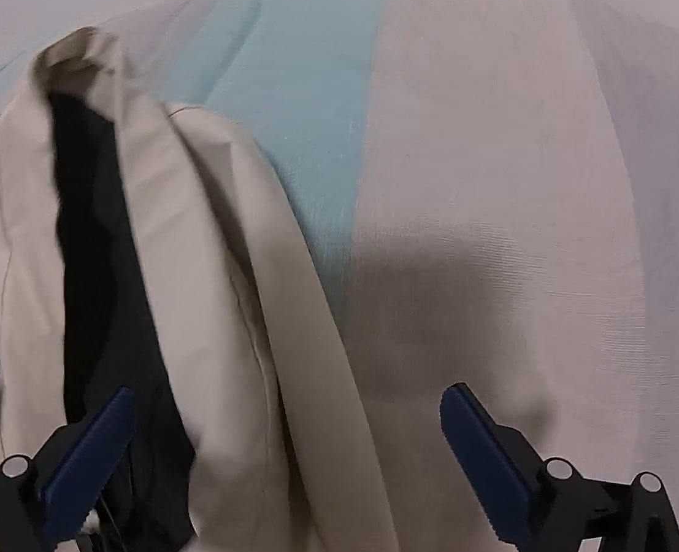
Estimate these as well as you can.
Compared with the point at (334, 465), the point at (517, 183) is farther from the lens by 6 cm.
The estimated depth of the point at (407, 255) from the camera is 17 cm.
In this image, the depth of the point at (118, 354) is roughly 14 cm.
Depth-wise, of the point at (483, 371) and the point at (197, 58), the nearer is the point at (483, 371).
As far as I can tell, the point at (460, 299) is 17 cm from the camera.
The actual distance between the point at (197, 58) and the point at (483, 371) is close to 27 cm.
